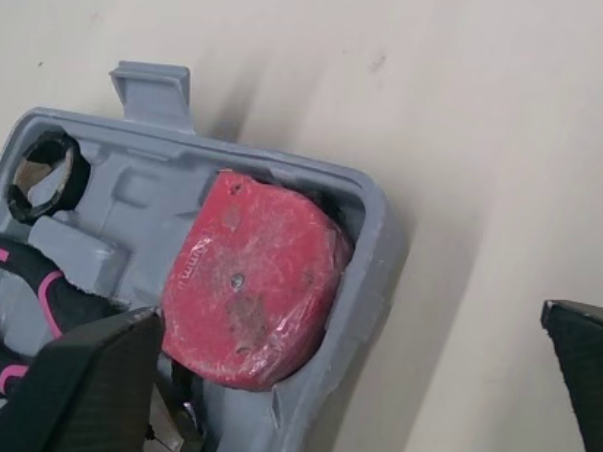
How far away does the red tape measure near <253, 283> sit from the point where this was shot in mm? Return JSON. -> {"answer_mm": 159}
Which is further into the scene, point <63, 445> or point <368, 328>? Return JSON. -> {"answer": "point <368, 328>"}
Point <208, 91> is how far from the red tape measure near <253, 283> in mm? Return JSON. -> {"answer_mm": 114}
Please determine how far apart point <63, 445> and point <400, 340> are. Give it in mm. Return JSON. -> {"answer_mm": 110}
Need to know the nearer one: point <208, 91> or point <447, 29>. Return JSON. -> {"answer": "point <447, 29>"}
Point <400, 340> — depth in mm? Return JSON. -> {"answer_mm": 156}
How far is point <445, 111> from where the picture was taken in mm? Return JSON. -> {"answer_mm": 171}
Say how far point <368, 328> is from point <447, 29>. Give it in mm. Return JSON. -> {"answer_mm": 96}
